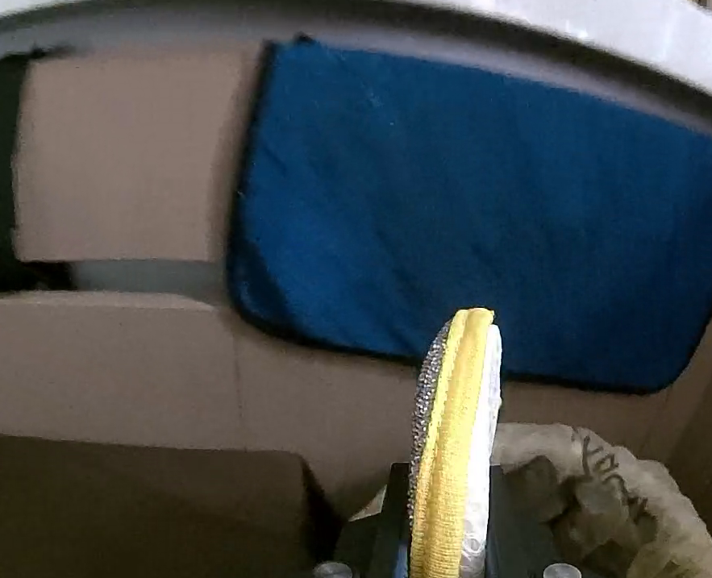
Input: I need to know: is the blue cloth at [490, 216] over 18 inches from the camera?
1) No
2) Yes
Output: 1)
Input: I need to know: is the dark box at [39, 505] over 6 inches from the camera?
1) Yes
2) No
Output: 1)
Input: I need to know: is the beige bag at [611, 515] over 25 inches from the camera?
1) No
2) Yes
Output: 1)
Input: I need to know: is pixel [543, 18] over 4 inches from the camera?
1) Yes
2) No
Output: 1)
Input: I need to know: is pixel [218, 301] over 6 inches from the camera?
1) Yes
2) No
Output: 1)
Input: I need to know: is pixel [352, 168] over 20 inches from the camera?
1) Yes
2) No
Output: 2)
